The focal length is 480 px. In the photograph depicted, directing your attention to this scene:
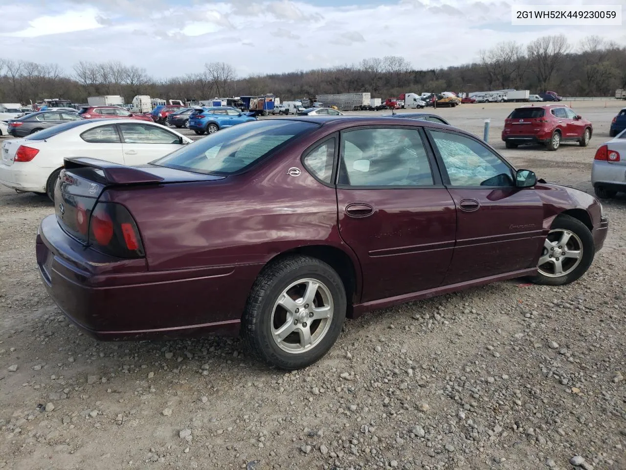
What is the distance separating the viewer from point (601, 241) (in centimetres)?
478

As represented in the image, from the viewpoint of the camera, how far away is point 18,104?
68.2m

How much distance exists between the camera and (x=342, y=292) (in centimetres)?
309

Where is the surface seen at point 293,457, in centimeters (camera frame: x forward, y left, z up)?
(236, 10, -109)

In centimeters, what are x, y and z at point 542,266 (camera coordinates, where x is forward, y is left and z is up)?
(459, -219, -30)

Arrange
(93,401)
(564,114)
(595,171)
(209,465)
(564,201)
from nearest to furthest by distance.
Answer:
(209,465) → (93,401) → (564,201) → (595,171) → (564,114)

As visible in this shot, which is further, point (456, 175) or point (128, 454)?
point (456, 175)

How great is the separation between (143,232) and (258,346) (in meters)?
0.95

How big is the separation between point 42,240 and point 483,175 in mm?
3264

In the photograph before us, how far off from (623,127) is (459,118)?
1991cm

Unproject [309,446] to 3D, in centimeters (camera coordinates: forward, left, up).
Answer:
(244, 2, -107)

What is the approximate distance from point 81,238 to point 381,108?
222 feet

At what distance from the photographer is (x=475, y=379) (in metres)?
3.01

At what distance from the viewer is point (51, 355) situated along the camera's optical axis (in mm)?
3236

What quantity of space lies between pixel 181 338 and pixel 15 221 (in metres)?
5.77

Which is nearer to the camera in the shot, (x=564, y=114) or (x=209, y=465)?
(x=209, y=465)

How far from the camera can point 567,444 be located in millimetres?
2449

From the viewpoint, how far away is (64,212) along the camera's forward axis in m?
2.99

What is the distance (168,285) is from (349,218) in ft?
3.84

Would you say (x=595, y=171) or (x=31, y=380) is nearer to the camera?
(x=31, y=380)

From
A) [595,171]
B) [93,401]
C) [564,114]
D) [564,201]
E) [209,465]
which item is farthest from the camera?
[564,114]

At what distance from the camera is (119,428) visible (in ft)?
8.34

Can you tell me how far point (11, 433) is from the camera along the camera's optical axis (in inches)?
97.7
